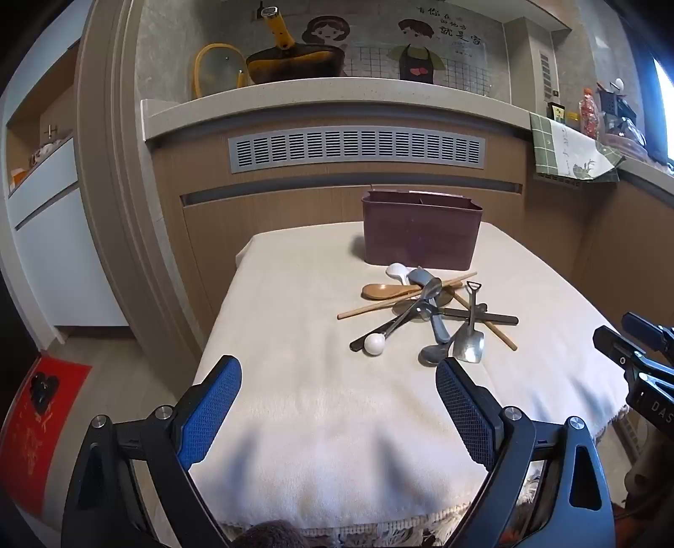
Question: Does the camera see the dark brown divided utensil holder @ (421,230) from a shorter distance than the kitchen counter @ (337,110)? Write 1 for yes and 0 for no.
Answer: 1

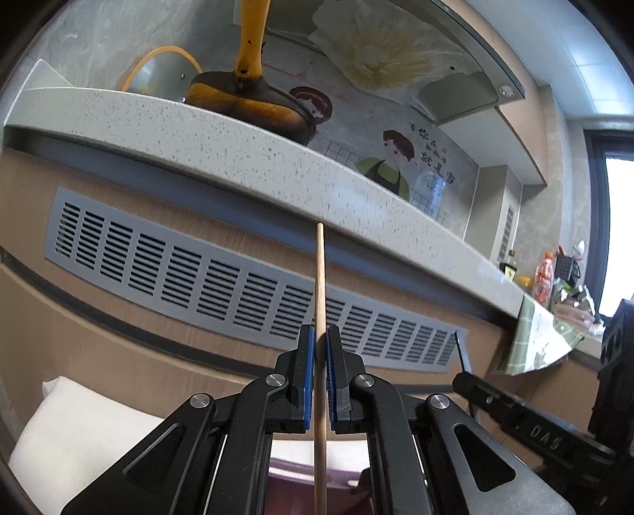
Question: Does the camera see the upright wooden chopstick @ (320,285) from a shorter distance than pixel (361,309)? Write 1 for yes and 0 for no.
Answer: 1

